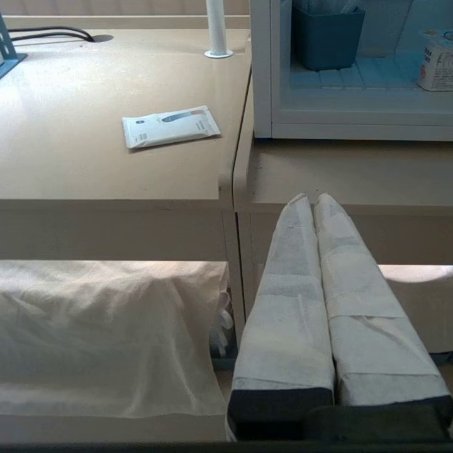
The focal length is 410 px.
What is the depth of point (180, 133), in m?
0.544
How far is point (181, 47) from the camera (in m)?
0.847
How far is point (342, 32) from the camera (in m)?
0.557
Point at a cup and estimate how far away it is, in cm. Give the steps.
Location: (443, 58)
Edges: (445, 91), (451, 31)
Apparent size = sqrt((451 - 445)^2 + (91 - 31)^2) = 60 px
Actual size: about 7.2 cm
Depth = focal length * actual size / apparent size = 410 * 7.2 / 60 = 49.2 cm
